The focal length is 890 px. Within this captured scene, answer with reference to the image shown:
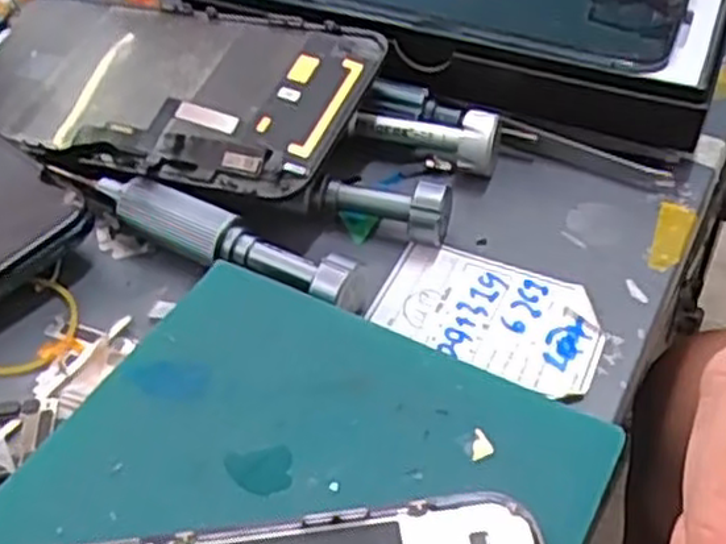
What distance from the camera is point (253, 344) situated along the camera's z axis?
208mm

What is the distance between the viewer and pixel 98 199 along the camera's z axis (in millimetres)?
258

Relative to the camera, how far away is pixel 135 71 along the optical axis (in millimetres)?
287

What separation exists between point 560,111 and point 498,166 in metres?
0.026

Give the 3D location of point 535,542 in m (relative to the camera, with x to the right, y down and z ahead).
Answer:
(0.033, 0.051, 0.167)

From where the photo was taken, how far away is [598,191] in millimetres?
269

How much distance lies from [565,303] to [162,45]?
0.511 ft

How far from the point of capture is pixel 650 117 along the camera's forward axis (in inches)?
10.46

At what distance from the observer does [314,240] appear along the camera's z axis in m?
0.256

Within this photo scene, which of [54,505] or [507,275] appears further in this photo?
[507,275]

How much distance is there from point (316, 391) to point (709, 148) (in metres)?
0.163

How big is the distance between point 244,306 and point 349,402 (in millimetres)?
40

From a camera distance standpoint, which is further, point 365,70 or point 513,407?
point 365,70

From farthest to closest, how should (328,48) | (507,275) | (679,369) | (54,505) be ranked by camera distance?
1. (679,369)
2. (328,48)
3. (507,275)
4. (54,505)

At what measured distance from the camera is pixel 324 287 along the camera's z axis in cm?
22.7

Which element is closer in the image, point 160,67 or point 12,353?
point 12,353

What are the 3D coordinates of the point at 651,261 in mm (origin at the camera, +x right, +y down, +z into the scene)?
(81, -3, 247)

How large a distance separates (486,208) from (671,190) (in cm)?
5.7

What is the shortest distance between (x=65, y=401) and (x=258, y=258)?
60 millimetres

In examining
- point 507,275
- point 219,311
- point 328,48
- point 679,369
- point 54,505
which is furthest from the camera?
point 679,369

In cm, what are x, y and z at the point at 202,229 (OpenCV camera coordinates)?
(-4.4, -1.1, 24.3)

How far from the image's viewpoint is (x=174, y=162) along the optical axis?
0.255m

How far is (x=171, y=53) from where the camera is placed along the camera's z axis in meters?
0.289
